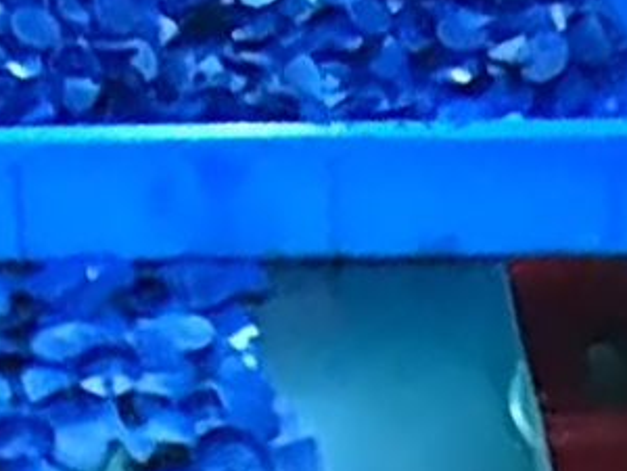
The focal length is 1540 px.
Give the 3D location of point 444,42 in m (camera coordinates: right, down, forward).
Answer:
(0.078, -0.115, 0.937)

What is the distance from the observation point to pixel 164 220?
773 millimetres

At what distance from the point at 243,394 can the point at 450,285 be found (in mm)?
151

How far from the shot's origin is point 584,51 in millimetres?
911

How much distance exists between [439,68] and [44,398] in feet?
1.212

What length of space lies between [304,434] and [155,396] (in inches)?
2.74

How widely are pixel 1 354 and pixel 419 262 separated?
0.699 ft

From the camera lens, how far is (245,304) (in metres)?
0.744

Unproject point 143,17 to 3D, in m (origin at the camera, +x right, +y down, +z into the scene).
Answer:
(-0.100, -0.128, 0.910)

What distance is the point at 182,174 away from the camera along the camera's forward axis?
761 mm

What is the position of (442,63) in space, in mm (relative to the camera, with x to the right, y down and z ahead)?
(76, -102, 931)

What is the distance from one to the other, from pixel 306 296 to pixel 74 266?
0.118 metres

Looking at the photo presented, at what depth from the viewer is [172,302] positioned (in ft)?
2.411

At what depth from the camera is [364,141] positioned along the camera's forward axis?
740mm

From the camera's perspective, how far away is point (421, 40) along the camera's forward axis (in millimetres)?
944

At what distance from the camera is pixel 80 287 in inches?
29.41

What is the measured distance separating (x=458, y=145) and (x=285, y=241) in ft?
0.328

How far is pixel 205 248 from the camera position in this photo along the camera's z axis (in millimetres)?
780
